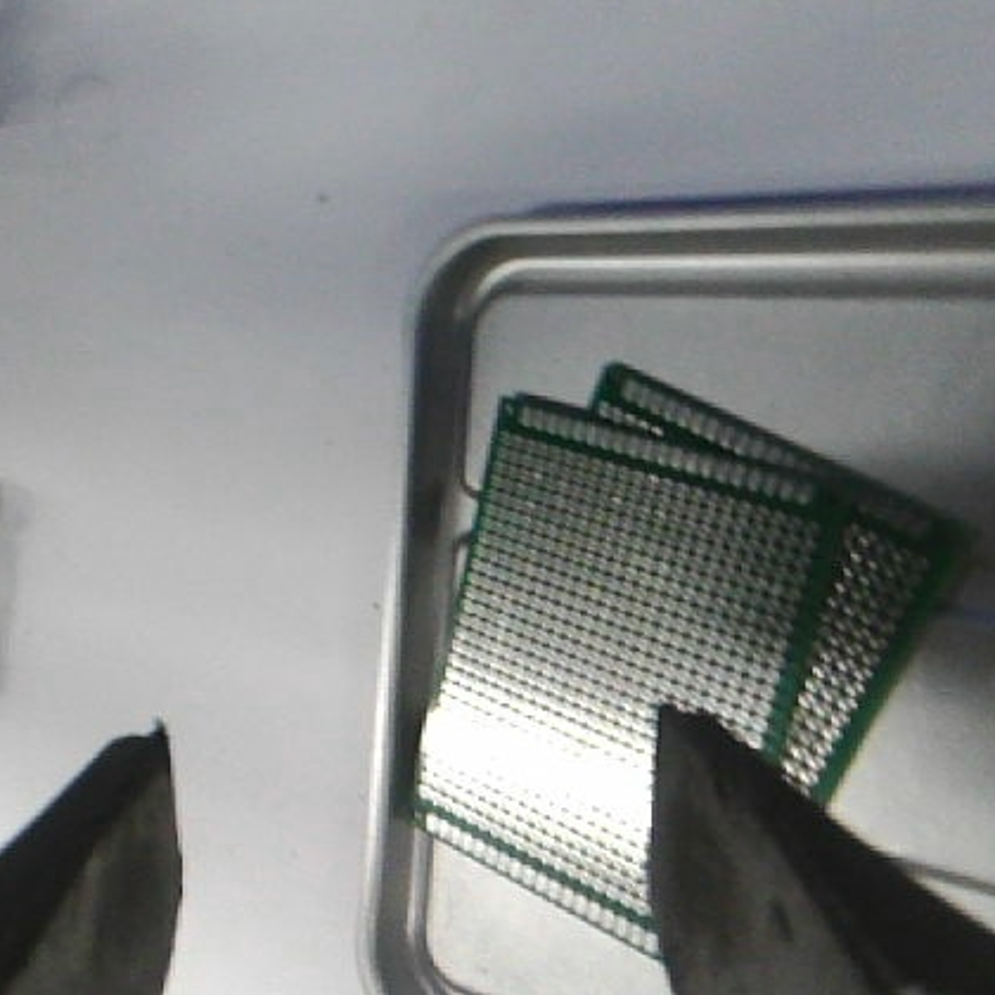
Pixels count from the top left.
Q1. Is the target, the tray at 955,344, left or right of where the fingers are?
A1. right

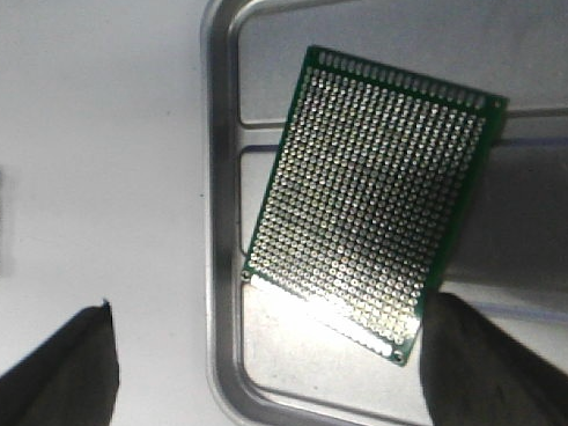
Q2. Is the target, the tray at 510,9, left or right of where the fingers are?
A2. right

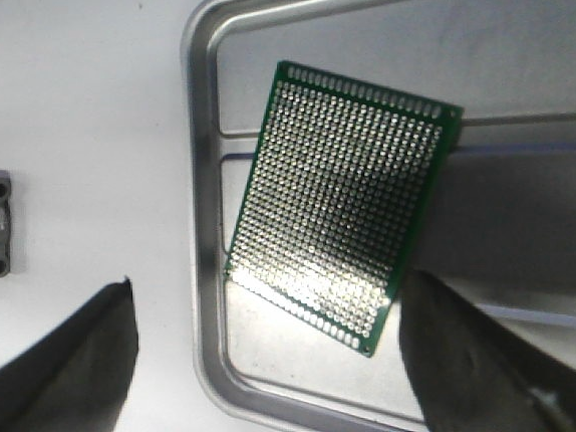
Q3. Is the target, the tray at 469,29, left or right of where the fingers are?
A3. right

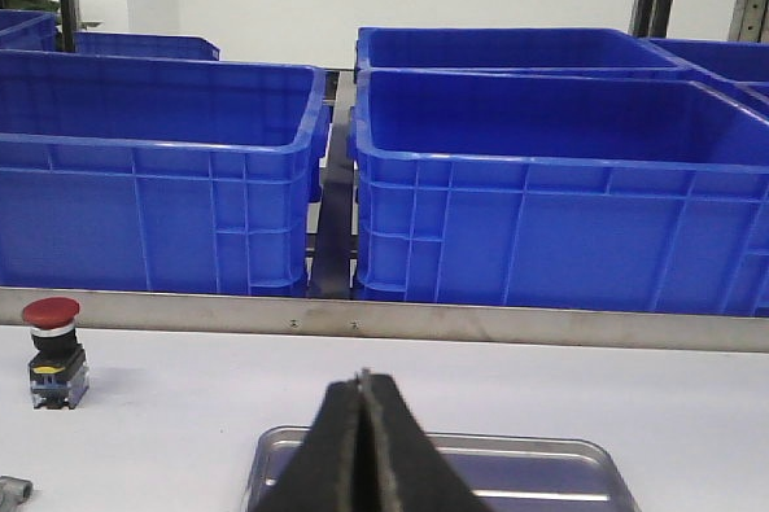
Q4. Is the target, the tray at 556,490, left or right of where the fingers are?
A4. right

